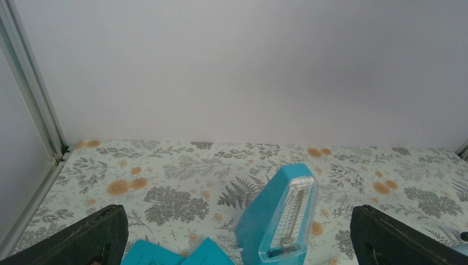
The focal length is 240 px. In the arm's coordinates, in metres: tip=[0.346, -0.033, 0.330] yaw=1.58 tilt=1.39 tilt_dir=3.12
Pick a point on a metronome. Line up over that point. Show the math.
Metronome: pixel (277, 219)
Spot straight below the gripper: below the image
Offset right in the image ≈ 0.079 m
Offset up in the image ≈ 0.136 m
Image right, in the arm's axes = (cos(yaw), sin(yaw)) = (cos(1.58), sin(1.58)) = (-0.009, 1.000)
Image up, in the arm's axes = (-sin(yaw), cos(yaw)) = (-1.000, -0.009)
Move = offset right × image right + offset up × image up = 0.079 × (-0.009, 1.000) + 0.136 × (-1.000, -0.009) = (-0.137, 0.078) m
Goal = tip + move = (0.346, -0.033) + (-0.137, 0.078) = (0.209, 0.045) m
Length of the move = √((-0.137)² + 0.078²) = 0.158 m
Already lined up (within 0.02 m)? 0.158 ≥ 0.02, so no
